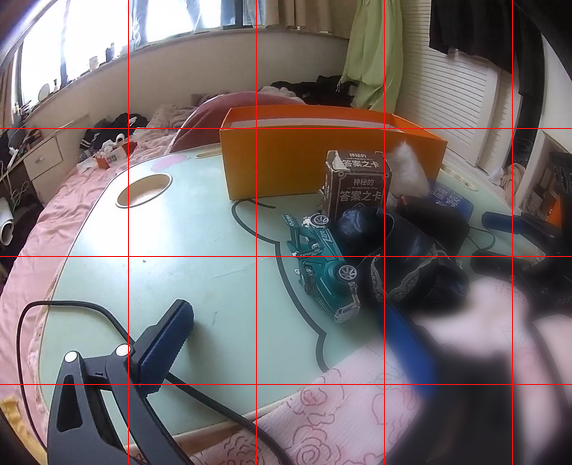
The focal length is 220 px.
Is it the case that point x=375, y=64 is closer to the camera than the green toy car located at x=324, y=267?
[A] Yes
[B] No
B
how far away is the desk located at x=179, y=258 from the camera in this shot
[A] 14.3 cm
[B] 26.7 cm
A
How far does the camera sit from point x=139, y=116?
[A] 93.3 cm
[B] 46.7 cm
A
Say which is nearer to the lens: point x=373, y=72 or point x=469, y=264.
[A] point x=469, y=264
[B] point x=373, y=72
A
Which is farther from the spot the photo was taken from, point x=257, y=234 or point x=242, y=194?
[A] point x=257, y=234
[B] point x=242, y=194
B
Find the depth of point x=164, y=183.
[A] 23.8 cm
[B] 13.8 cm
A
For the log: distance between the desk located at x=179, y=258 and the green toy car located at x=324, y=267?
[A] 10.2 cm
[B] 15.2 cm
A
